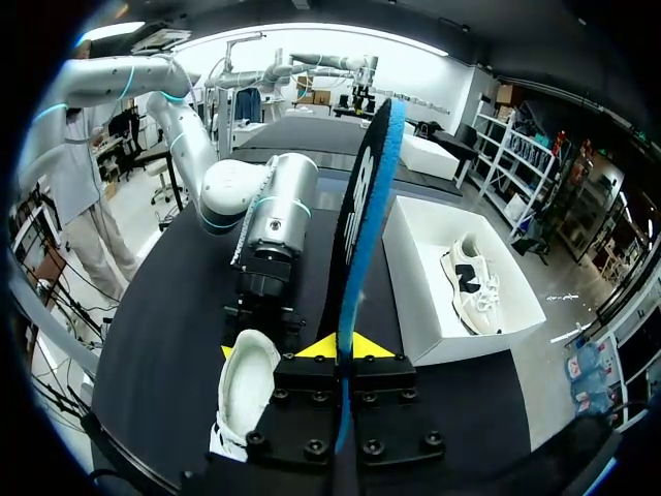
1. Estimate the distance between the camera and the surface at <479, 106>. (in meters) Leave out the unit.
2.99
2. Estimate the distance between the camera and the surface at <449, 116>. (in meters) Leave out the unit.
3.36
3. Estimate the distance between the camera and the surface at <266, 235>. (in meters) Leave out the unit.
0.31
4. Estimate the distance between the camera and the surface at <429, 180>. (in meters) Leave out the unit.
1.09
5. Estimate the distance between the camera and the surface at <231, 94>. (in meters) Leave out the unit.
1.23
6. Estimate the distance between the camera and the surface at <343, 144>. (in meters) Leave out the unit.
1.29
